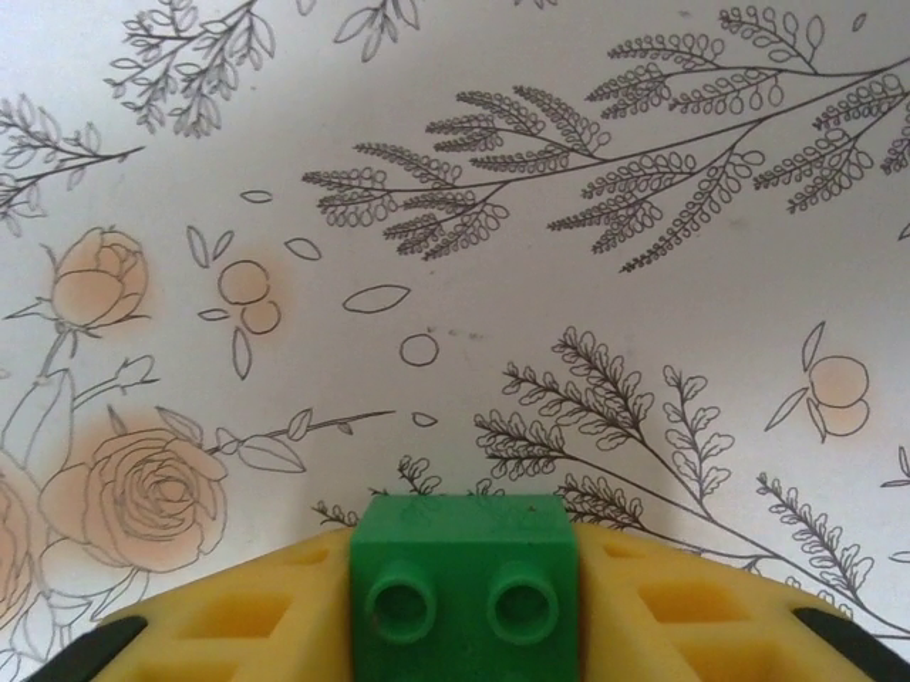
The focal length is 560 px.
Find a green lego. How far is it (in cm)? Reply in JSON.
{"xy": [465, 581], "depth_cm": 7.6}
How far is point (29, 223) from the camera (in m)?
0.097
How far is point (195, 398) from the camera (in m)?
0.096
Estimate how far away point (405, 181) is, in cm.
9.3
